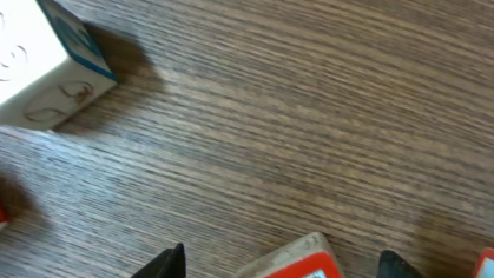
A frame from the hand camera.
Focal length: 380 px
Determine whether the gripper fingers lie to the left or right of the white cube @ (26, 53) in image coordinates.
Right.
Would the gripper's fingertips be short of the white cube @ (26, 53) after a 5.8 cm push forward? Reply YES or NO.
NO.
